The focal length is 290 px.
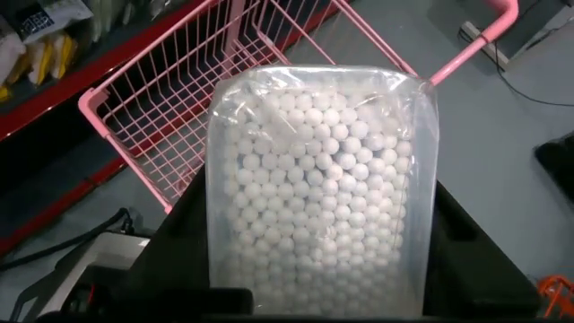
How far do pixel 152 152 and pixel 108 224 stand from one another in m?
0.31

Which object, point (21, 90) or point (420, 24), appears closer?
point (21, 90)

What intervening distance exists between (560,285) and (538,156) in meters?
0.58

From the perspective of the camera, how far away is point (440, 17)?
1547 millimetres

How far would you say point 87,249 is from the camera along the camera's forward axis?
0.87 m

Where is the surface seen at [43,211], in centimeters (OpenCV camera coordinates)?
(-86.8, 17.2, 106.0)

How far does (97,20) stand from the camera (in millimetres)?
691

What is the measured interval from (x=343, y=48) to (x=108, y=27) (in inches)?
42.25

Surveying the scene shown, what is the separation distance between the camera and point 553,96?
150.2 centimetres

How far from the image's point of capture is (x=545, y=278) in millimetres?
1286

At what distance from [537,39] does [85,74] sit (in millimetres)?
2037

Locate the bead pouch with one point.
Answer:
(318,161)

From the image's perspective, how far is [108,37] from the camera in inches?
29.05

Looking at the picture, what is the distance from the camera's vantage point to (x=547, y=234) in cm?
135.4

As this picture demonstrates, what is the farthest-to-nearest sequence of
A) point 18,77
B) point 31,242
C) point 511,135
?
1. point 511,135
2. point 31,242
3. point 18,77

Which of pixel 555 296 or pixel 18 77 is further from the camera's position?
pixel 555 296

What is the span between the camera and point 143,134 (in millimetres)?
1096

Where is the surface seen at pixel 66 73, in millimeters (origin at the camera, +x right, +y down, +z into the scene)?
(-531, -222, 715)
